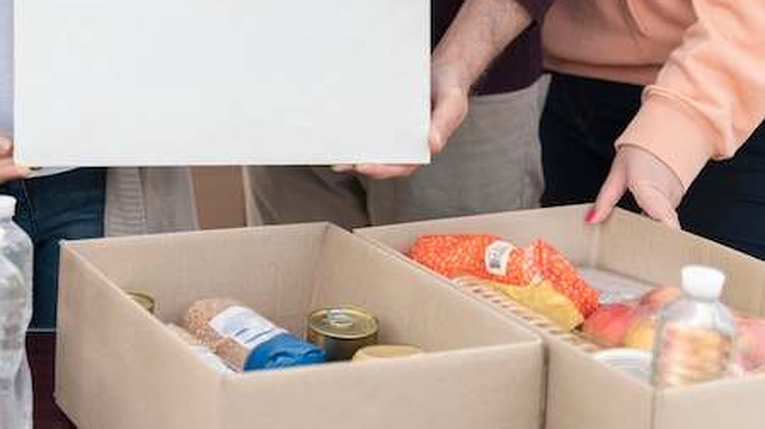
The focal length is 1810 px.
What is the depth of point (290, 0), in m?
1.747
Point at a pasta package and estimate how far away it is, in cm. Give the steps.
Position in the image: (513, 273)
Opposite edges: (418, 239), (597, 302)
Apparent size = sqrt((597 - 418)^2 + (302 - 239)^2) = 190 px
True size: about 18.4 cm
Distance from the camera = focal length * true size / apparent size = 1810 * 18.4 / 190 = 175.3 cm
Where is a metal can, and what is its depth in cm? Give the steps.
Position in the image: (341, 331)
Opposite edges: (307, 331), (379, 329)
Apparent size = sqrt((379 - 307)^2 + (331 - 329)^2) = 72 px
True size: about 6.5 cm
Distance from the camera = focal length * true size / apparent size = 1810 * 6.5 / 72 = 163.4 cm
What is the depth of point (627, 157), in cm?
195.2
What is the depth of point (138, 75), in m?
1.724
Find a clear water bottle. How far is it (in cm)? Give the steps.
Position in the image: (694, 332)
Opposite edges: (680, 385), (709, 268)
Apparent size = sqrt((709 - 680)^2 + (385 - 268)^2) = 121 px
True size: about 9.8 cm
Distance from the camera = focal length * true size / apparent size = 1810 * 9.8 / 121 = 146.6 cm
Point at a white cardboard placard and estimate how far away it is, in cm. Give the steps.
Position in the image: (222, 11)
Opposite edges: (14, 17), (430, 4)
Apparent size = sqrt((430 - 14)^2 + (17 - 4)^2) = 416 px
True size: about 39.9 cm
Distance from the camera = focal length * true size / apparent size = 1810 * 39.9 / 416 = 173.6 cm
